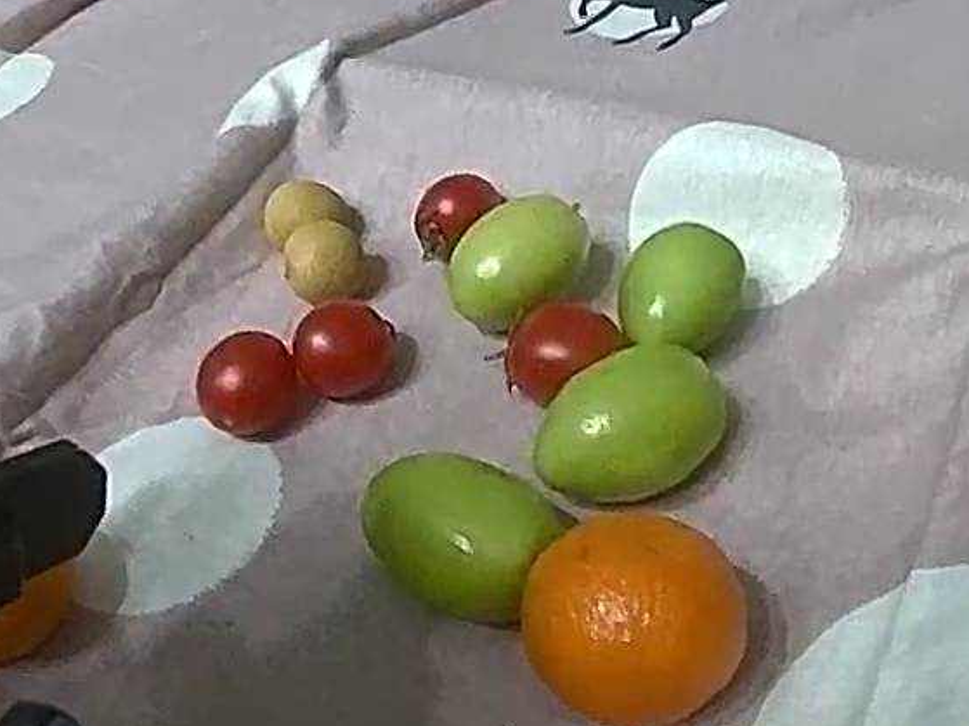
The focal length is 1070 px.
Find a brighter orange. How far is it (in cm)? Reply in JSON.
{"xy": [635, 605], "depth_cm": 20.4}
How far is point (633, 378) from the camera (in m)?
0.260
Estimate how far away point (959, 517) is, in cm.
23.1
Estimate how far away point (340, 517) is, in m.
0.277
